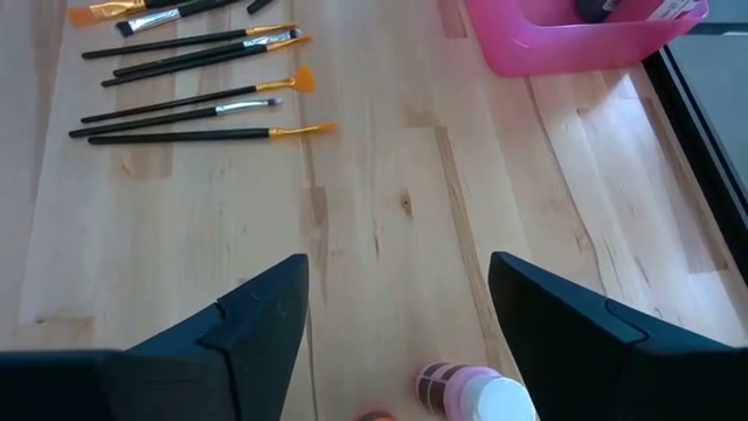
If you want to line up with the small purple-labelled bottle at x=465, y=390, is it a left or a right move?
right
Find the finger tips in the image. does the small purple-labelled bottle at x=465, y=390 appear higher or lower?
lower
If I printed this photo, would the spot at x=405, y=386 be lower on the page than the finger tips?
yes
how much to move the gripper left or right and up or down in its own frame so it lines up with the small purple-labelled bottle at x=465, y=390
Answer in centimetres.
right 3.4 centimetres, down 8.8 centimetres
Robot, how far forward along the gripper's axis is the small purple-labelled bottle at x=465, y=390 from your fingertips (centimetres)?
4.1 centimetres
